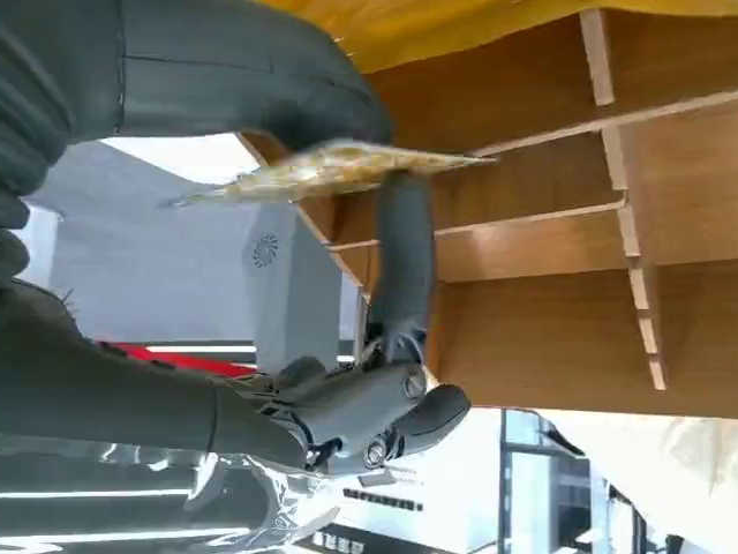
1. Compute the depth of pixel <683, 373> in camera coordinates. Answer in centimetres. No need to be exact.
Approximately 20 centimetres
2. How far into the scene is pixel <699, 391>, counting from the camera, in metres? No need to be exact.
Approximately 0.19 metres
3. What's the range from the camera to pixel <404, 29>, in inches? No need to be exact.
Approximately 5 inches
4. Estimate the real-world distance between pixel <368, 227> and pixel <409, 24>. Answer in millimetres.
Approximately 72 millimetres
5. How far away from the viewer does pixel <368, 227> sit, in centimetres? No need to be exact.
Approximately 18 centimetres
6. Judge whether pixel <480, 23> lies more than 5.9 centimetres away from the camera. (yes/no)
Yes
